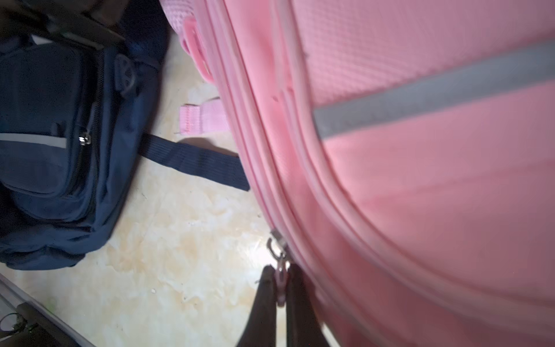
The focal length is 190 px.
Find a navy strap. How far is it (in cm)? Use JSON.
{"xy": [193, 160], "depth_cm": 17.5}
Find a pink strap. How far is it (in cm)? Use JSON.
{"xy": [203, 118], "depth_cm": 18.0}
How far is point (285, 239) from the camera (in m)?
0.093
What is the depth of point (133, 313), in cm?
22.7
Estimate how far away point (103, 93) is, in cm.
18.4
